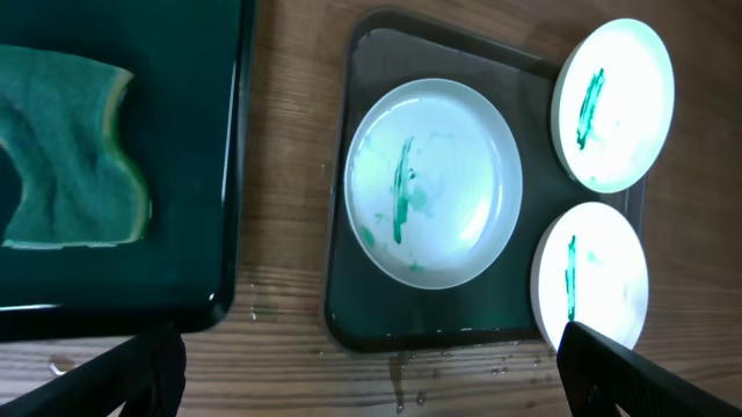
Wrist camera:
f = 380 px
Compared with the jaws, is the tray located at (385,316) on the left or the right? right
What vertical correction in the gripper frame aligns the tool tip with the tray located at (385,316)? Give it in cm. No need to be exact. down by 16 cm
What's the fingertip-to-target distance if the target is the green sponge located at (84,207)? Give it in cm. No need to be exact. ~21 cm
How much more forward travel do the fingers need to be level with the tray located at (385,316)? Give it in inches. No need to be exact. ~8 in
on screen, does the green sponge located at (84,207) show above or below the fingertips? above
